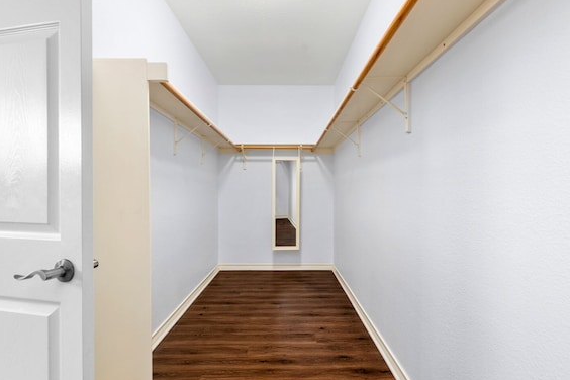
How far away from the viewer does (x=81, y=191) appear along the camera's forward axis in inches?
34.5

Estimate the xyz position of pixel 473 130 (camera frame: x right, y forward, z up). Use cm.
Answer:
(74, 109, 23)

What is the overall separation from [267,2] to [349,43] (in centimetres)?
109

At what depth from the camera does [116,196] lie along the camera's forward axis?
1446mm

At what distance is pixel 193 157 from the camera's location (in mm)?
3148

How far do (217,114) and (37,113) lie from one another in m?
3.49

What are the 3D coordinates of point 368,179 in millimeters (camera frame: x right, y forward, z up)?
(747, 2481, 93)

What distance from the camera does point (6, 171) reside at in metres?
0.93

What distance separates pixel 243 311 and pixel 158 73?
2291 millimetres

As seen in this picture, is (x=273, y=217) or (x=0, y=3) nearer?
(x=0, y=3)

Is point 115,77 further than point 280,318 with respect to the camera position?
No

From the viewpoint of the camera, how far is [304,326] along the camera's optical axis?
2473mm

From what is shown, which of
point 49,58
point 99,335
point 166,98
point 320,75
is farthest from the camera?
point 320,75

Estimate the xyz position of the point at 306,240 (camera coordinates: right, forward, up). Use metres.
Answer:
(0.34, 4.35, -0.79)

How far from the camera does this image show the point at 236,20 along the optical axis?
2692mm

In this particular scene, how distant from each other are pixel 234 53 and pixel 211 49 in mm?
267

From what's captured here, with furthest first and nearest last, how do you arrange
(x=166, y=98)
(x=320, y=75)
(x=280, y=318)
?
(x=320, y=75), (x=280, y=318), (x=166, y=98)

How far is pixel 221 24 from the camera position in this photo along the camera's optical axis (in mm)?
2764

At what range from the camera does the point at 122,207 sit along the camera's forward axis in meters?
1.44

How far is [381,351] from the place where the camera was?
204cm

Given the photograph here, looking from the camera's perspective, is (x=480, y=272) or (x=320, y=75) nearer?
(x=480, y=272)

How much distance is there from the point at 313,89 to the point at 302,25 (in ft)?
5.25

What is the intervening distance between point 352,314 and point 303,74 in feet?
10.2
